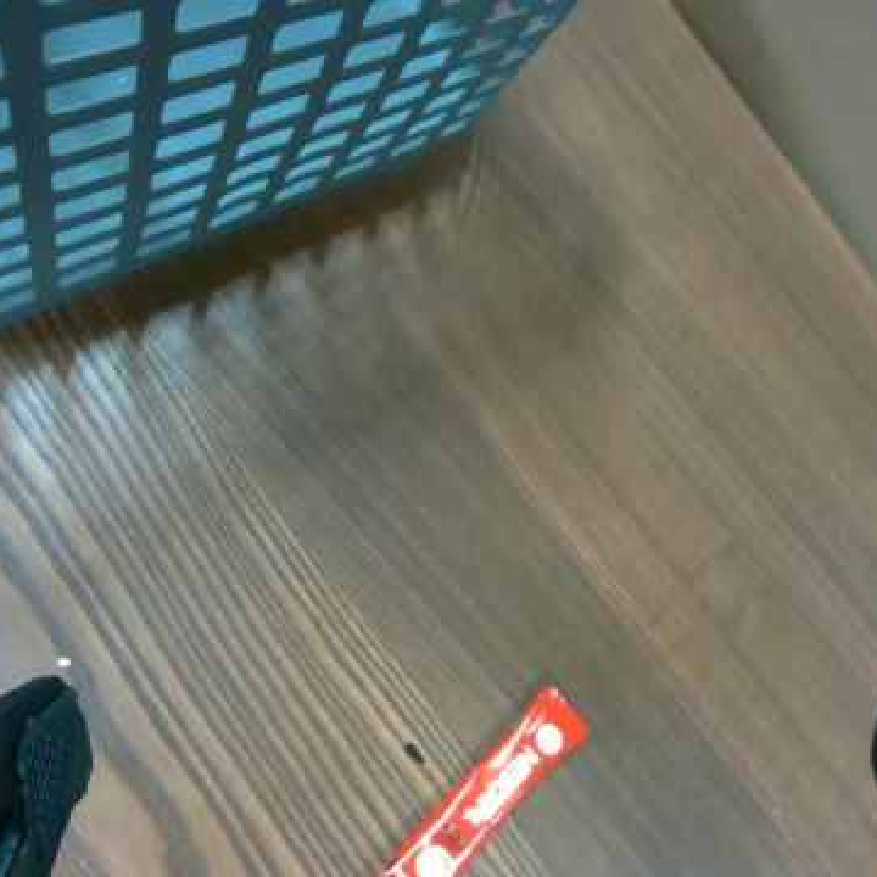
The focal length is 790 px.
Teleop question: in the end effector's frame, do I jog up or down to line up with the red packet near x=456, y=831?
down
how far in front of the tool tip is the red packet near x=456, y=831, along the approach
approximately 19.2 cm
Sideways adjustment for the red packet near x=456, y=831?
left: 1.2 cm
